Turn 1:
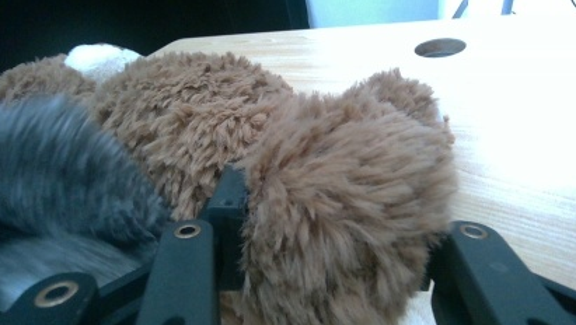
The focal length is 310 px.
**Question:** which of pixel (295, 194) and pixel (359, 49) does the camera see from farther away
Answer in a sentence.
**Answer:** Between pixel (359, 49) and pixel (295, 194), the one that lies farther from the camera is pixel (359, 49).

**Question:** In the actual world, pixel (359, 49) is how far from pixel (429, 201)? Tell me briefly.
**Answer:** Going straight from pixel (359, 49) to pixel (429, 201) covers 34.1 centimetres.

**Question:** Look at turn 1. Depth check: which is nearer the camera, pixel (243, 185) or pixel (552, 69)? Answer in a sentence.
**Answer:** Of pixel (243, 185) and pixel (552, 69), the shallower in depth is pixel (243, 185).

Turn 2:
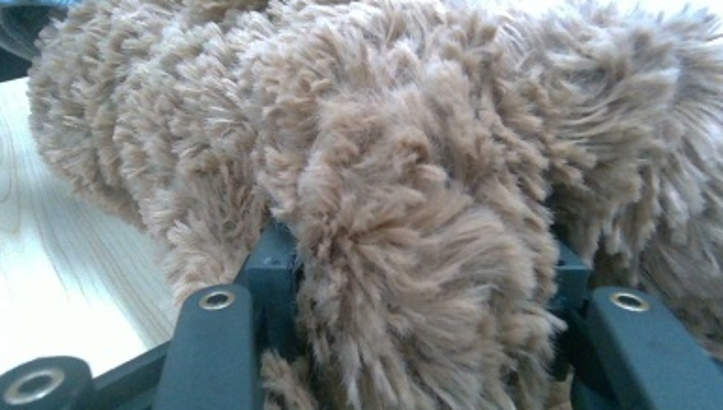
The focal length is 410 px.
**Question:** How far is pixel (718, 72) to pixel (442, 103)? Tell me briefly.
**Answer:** The straight-line distance between pixel (718, 72) and pixel (442, 103) is 5.2 centimetres.

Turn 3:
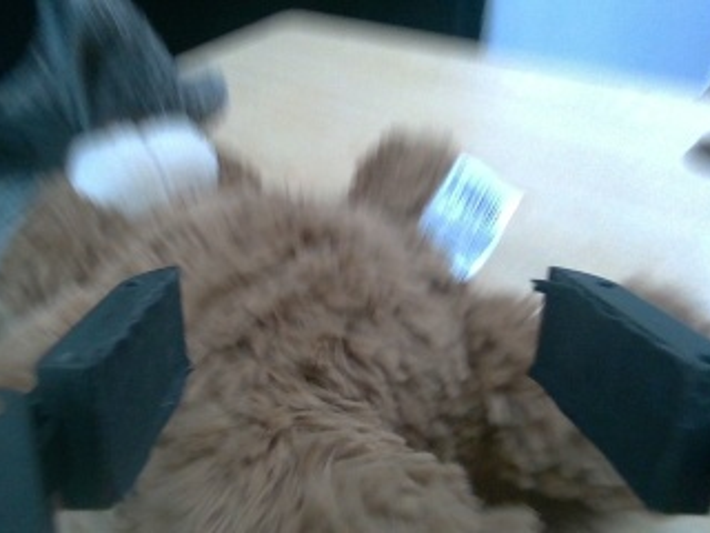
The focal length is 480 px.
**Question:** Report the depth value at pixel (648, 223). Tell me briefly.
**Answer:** Pixel (648, 223) lies at roughly 30.1 centimetres from the camera.

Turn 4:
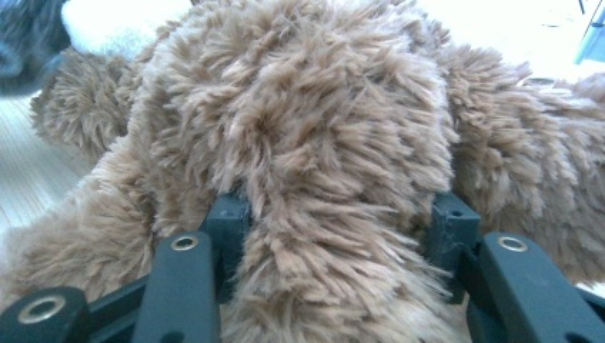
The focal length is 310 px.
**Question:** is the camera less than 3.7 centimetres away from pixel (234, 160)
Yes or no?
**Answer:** No.

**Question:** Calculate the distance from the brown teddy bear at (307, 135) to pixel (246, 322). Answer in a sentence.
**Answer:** The real-world distance between the brown teddy bear at (307, 135) and pixel (246, 322) is approximately 4.8 centimetres.

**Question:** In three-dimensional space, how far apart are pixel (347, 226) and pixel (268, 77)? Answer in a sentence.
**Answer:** Taking depth into account, pixel (347, 226) and pixel (268, 77) are 4.5 centimetres apart.

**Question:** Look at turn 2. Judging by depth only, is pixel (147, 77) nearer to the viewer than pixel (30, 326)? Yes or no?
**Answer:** Yes.

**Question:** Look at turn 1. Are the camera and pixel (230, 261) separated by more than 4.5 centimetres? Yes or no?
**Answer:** Yes.

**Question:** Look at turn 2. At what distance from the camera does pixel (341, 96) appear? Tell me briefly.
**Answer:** The distance from the camera to pixel (341, 96) is 7.9 centimetres.

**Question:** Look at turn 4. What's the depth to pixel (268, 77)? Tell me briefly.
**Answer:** The distance from the camera to pixel (268, 77) is 8.5 centimetres.

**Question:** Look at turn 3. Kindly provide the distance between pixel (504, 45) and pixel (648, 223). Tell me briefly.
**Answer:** The Euclidean distance from pixel (504, 45) to pixel (648, 223) measures 172.3 centimetres.

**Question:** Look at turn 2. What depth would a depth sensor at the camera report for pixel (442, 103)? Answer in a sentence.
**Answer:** Relative to the camera, pixel (442, 103) sits at a depth of 7.3 centimetres.

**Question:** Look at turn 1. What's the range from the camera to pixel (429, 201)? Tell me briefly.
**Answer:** The distance from the camera to pixel (429, 201) is 7.5 centimetres.

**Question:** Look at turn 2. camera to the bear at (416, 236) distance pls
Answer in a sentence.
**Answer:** The image puts the bear at (416, 236) at a depth of 6.9 centimetres.

